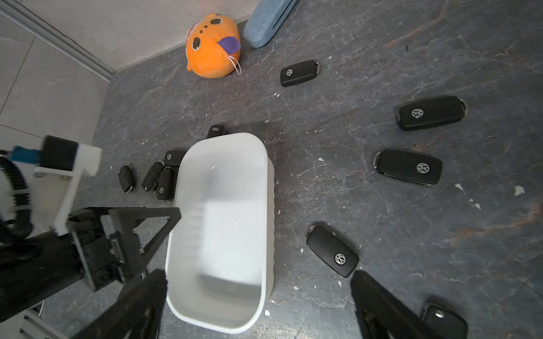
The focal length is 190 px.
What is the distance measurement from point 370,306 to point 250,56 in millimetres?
446

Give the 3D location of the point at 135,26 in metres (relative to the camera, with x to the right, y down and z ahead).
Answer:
(-0.353, -0.377, 0.535)

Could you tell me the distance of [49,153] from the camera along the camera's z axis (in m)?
0.180

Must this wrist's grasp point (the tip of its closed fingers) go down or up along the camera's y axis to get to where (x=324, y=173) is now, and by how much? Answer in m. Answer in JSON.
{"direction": "up", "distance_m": 0.046}

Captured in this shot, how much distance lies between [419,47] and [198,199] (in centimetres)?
41.7

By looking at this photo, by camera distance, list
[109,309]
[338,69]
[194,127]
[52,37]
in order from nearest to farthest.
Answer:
1. [109,309]
2. [338,69]
3. [194,127]
4. [52,37]

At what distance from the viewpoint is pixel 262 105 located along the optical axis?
1.217 ft

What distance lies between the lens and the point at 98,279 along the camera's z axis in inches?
7.17

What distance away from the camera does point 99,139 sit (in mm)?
594

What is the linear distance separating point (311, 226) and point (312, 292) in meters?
0.082

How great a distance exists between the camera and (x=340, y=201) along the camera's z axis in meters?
0.274

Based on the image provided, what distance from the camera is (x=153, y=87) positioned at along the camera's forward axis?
543 millimetres

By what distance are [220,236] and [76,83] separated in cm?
72.0

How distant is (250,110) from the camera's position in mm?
380

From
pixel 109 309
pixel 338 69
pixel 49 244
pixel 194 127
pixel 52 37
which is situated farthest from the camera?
pixel 52 37

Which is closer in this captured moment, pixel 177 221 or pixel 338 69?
pixel 177 221

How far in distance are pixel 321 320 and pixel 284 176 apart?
7.50 inches

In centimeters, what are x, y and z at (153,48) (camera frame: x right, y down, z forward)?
(-33.7, -35.5, 59.5)

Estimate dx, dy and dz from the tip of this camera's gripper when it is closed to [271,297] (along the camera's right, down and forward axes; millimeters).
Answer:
(15, 123, 183)

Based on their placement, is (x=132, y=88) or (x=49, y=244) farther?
(x=132, y=88)

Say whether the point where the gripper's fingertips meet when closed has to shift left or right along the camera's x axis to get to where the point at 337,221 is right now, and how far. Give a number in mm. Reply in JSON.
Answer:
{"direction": "right", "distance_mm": 108}

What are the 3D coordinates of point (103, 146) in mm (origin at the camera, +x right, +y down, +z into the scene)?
(-477, -65, 575)

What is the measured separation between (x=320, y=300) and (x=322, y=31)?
421mm

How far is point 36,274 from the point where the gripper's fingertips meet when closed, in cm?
20.6

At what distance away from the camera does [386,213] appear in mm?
249

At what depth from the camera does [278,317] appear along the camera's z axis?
0.879 feet
